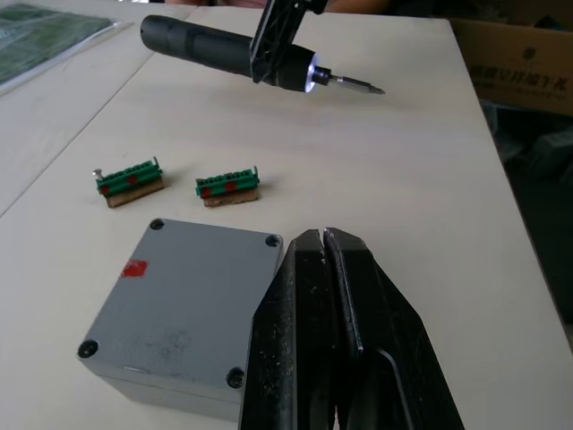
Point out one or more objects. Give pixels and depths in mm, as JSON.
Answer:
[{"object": "lid", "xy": [183, 291], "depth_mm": 159}]

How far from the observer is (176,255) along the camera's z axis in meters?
0.173

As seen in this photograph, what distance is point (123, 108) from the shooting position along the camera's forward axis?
35.9 centimetres

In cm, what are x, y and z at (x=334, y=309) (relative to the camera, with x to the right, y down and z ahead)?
(0.9, 1.7, 6.4)

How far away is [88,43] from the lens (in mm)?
460

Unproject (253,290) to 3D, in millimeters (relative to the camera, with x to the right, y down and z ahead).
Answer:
(-15, 34, 159)

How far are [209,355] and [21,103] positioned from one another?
0.373m

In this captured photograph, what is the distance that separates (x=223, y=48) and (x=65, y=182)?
17.6 cm

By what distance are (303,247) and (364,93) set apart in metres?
0.339

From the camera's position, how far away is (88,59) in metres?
0.431

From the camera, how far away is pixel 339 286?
0.069 m

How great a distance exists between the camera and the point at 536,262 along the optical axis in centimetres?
24.1

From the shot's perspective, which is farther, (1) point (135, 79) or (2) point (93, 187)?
(1) point (135, 79)

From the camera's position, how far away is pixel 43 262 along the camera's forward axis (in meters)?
0.234

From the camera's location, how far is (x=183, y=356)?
0.457ft

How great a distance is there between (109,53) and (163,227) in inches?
14.62

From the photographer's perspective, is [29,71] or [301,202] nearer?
[301,202]

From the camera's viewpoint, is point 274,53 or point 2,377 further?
point 274,53
